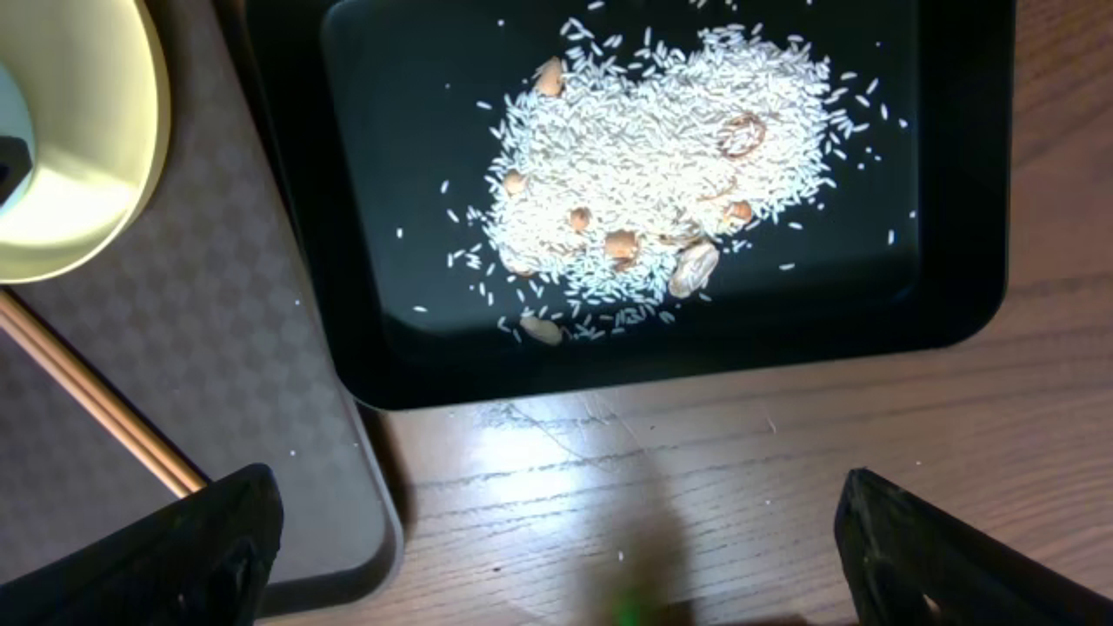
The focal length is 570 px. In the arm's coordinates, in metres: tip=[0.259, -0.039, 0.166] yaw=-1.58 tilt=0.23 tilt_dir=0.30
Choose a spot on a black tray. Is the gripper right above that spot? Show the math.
Black tray: at (872, 298)
Where the gripper would land: (579, 306)
Offset right in the image ~ 0.133 m
Offset up in the image ~ 0.006 m
Image right, in the arm's axes = (cos(yaw), sin(yaw)) = (cos(-1.58), sin(-1.58)) = (-0.009, -1.000)
Image up, in the arm's axes = (-sin(yaw), cos(yaw)) = (1.000, -0.009)
Move = offset right * image right + offset up * image up = 0.133 * (-0.009, -1.000) + 0.006 * (1.000, -0.009) = (0.005, -0.133) m
Target = tip + move = (0.259, -0.039) + (0.005, -0.133) = (0.264, -0.172) m
Length of the move = sqrt(0.005**2 + (-0.133)**2) = 0.133 m
Lined up (within 0.02 m)? 0.133 >= 0.02, so no
